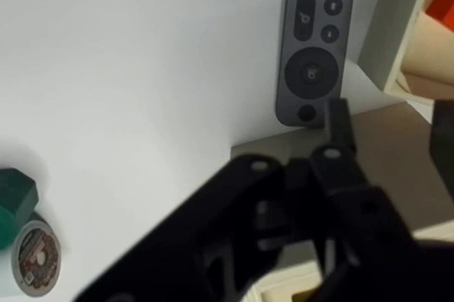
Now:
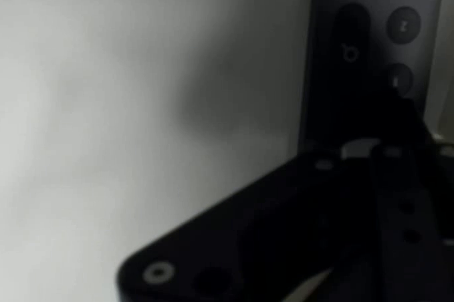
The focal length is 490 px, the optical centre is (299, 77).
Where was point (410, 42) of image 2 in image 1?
[337, 14]
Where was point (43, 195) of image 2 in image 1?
[160, 75]
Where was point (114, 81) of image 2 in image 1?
[192, 26]
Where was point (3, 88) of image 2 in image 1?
[146, 26]
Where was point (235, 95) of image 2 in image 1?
[247, 36]
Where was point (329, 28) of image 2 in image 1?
[294, 6]
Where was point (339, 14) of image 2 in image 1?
out of view
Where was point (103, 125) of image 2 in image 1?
[186, 46]
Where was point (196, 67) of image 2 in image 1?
[229, 21]
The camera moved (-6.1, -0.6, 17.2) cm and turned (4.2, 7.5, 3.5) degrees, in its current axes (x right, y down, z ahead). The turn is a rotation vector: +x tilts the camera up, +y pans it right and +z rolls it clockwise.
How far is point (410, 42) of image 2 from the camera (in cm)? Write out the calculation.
Match in image 1: (337, 14)
Lens distortion: small
Without the rotation = (337, 14) rotated by (-4.2, -7.5, -3.5) degrees = (270, 50)
Shift in x = 270 − 410 = -140 px
Pixels from centre = 270 − 299 = -29 px
Depth = (focal length × move right − pixels from centre × move ahead) ÷ shift = (490 × (-6.1) − (-29) × 17.2) ÷ (-140) = (-2989 − (-498.8)) ÷ (-140) = -2490.2 ÷ (-140) = 17.8 cm
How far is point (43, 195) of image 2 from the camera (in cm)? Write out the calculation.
Match in image 1: (160, 75)
Lens distortion: small
Without the rotation = (160, 75) rotated by (-4.2, -7.5, -3.5) degrees = (88, 123)
Shift in y = 123 − 195 = -72 px
Pixels from centre = 123 − 77 = 46 px
Depth = (focal length × move down − pixels from centre × move ahead) ÷ shift = (490 × (-0.6) − 46 × 17.2) ÷ (-72) = (-294 − 791.2) ÷ (-72) = -1085.2 ÷ (-72) = 15.1 cm
